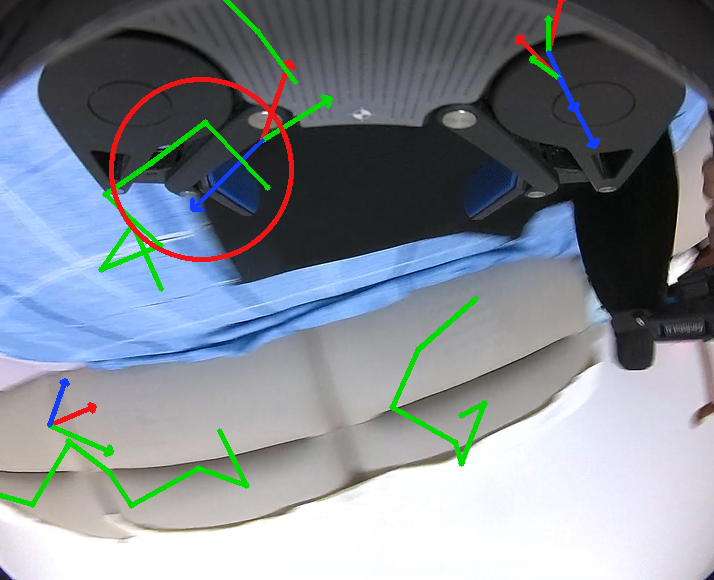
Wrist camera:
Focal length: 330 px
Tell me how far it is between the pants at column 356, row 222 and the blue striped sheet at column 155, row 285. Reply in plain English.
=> Roughly 20.7 cm.
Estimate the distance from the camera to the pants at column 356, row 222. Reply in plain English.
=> About 27.1 cm.
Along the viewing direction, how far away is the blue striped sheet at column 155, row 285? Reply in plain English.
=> Approximately 28.8 cm.
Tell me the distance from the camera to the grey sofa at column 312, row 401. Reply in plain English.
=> Its depth is about 59.4 cm.
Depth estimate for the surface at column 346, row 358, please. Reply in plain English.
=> Looks like 59.6 cm.
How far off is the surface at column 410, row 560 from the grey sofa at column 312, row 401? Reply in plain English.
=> Around 50.3 cm, point to point.
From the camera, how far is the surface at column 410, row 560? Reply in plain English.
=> Roughly 60.9 cm from the viewpoint.
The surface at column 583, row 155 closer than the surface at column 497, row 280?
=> Yep
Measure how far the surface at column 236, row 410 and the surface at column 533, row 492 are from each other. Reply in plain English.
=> That's roughly 79.9 cm.
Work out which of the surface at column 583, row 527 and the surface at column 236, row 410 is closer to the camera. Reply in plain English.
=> That's the surface at column 236, row 410.
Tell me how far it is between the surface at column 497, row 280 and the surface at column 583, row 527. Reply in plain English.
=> ~89.8 cm
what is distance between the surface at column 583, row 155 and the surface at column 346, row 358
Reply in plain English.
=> About 56.0 cm apart.
